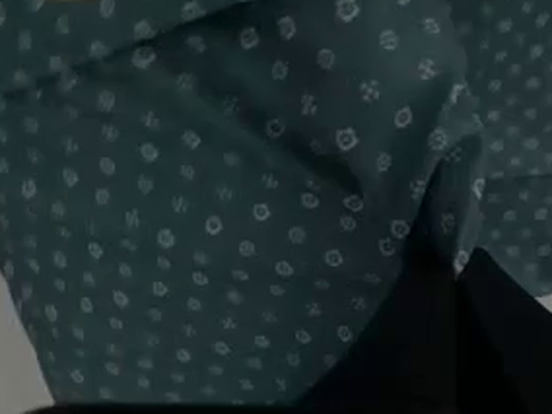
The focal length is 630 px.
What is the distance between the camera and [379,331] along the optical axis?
0.244 feet

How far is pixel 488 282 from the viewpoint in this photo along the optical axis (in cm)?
8.8

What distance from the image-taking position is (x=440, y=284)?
3.45 inches

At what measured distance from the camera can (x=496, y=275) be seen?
9.2cm

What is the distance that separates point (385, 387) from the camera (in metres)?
0.06

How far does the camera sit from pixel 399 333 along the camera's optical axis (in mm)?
73

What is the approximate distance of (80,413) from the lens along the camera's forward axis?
0.04 m

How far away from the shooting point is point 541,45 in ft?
0.56

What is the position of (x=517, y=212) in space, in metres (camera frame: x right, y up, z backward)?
(0.075, -0.002, -0.186)

